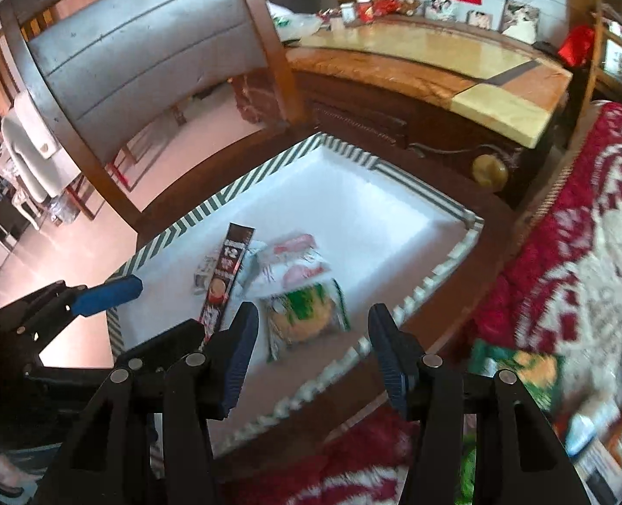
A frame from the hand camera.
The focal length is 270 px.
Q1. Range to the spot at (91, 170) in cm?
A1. 26.0 cm

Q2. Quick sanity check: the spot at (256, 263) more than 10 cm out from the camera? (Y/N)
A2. Y

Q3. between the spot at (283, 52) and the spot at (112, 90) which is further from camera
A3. The spot at (283, 52)

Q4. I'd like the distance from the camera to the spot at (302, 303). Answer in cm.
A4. 19.5 cm

